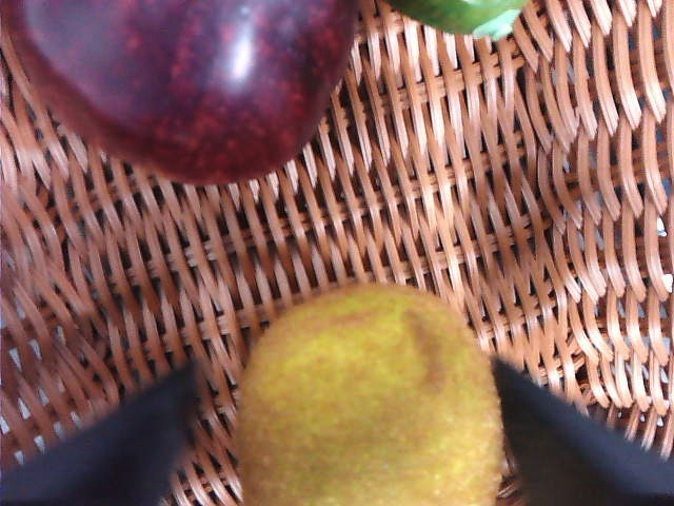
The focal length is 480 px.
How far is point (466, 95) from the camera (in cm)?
13.2
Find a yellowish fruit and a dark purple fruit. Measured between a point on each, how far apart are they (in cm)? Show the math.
Yellowish fruit: at (369, 405), depth ≈ 8.8 cm
Dark purple fruit: at (184, 79), depth ≈ 7.1 cm
Offset in the image plane ≈ 6.1 cm
Depth offset = 8.8 − 7.1 = 1.7 cm
Total distance = √(offset in the image plane² + depth offset²) = √(6.1² + 1.7²) = 6.3 cm
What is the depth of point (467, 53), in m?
0.13
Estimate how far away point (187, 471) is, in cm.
14.1
